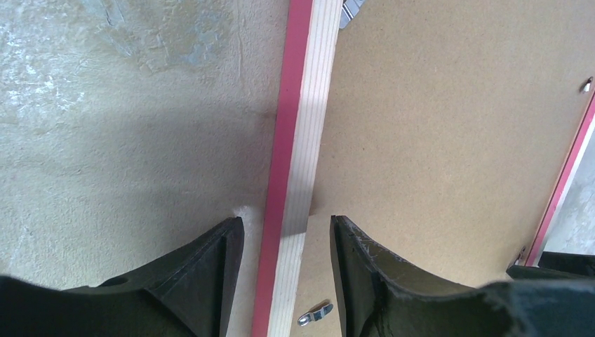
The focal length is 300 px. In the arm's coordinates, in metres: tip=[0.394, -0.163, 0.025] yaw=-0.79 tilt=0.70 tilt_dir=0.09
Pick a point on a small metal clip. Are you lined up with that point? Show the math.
Small metal clip: at (318, 312)
Going straight down, the gripper lands at: (286, 222)
Error right in the picture ≈ 0.025 m
Error up in the picture ≈ -0.071 m
Picture right, in the arm's axes = (cos(yaw), sin(yaw)) = (cos(-0.79), sin(-0.79)) = (0.704, -0.710)
Picture up, in the arm's axes = (-sin(yaw), cos(yaw)) = (0.710, 0.704)
Move = error right × picture right + error up × picture up = 0.025 × (0.704, -0.710) + (-0.071) × (0.710, 0.704) = (-0.033, -0.068) m
Target = tip + move = (0.394, -0.163) + (-0.033, -0.068) = (0.361, -0.231) m
Distance to move = √((-0.033)² + (-0.068)²) = 0.076 m
Lined up (within 0.02 m)? 0.076 ≥ 0.02, so no
